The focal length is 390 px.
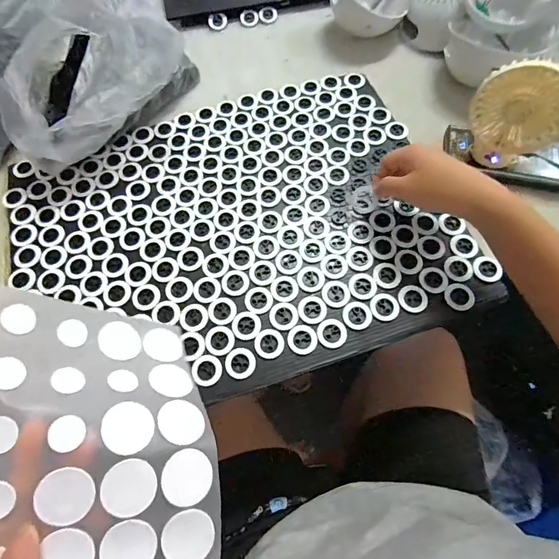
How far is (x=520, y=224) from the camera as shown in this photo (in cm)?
33.2

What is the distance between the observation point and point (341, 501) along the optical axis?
432 mm

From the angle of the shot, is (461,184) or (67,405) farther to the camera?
(461,184)

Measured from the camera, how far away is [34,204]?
0.44 metres

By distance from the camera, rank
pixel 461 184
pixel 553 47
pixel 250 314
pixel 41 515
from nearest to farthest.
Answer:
pixel 41 515 < pixel 461 184 < pixel 250 314 < pixel 553 47

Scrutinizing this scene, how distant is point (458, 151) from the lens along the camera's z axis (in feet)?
1.53

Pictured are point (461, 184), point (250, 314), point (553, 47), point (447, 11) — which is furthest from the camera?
point (447, 11)

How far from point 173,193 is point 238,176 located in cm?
8.0

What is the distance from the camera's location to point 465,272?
410 mm

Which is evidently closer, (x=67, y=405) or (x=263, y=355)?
(x=67, y=405)

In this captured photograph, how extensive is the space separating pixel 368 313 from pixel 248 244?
14.5 centimetres

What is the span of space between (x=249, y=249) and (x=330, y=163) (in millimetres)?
150

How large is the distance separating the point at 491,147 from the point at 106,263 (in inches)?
16.93

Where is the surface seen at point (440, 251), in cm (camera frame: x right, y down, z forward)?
(17.1, -3.0, 42.0)

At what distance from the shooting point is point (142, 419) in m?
0.22

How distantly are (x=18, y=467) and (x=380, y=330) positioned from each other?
303 millimetres

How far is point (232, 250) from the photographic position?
418 mm

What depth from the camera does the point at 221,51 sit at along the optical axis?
21.91 inches

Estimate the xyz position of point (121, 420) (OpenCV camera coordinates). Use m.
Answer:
(-0.089, 0.079, 0.217)

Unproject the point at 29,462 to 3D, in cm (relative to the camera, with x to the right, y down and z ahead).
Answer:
(-12.6, 9.2, 19.4)

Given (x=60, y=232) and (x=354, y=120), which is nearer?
(x=60, y=232)

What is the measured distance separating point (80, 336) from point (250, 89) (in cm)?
42.7

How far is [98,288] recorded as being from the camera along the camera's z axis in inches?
15.69
